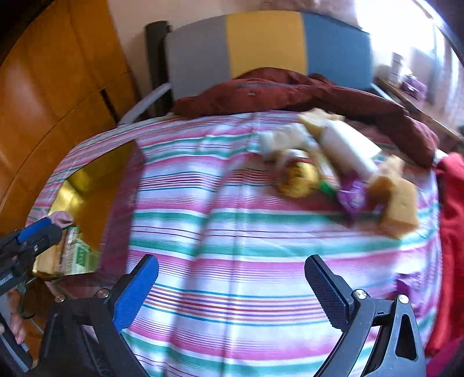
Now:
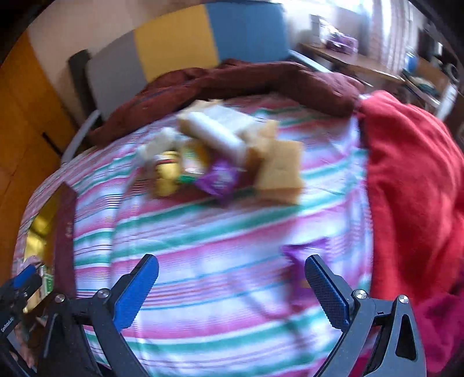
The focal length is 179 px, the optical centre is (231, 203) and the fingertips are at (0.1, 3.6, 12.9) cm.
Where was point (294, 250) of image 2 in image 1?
[402, 278]
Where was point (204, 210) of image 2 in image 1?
[330, 224]
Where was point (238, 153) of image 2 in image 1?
[371, 178]
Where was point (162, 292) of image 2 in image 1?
[277, 306]
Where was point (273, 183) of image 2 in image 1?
[398, 216]
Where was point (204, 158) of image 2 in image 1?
[337, 171]
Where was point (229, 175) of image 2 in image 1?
[362, 197]
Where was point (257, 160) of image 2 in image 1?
[385, 190]
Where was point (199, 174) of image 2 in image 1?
[337, 186]
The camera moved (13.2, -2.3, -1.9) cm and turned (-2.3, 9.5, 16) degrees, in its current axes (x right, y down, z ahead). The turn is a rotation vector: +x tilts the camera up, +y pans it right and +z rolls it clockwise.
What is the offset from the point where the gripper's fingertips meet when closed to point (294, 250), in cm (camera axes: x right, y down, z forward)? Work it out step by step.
Match in image 1: (402, 278)
Lens distortion: too large to triangulate
Estimated depth ≈ 17.6 cm
Right of the camera ≈ 6.6 cm
Down from the camera ≈ 5.0 cm
Offset = (right, down, depth) − fingertips = (6.6, 5.0, 17.6) − (0.1, 3.6, 12.9) = (6.5, 1.4, 4.7) cm
Between the fingers? no
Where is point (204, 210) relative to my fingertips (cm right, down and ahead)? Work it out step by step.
Match in image 1: (330, 224)
Lens distortion: too large to triangulate
Estimated depth ≈ 24.3 cm
Right of the camera = (x − centre x) × depth / focal length = (204 − 231) × 24.3 / 179 = -3.7 cm
Down from the camera = (y − centre y) × depth / focal length = (210 − 203) × 24.3 / 179 = 1.0 cm
Offset = (right, down, depth) − fingertips = (-3.7, 1.0, 24.3) − (0.1, 3.6, 12.9) = (-3.8, -2.6, 11.4) cm
Between the fingers? no
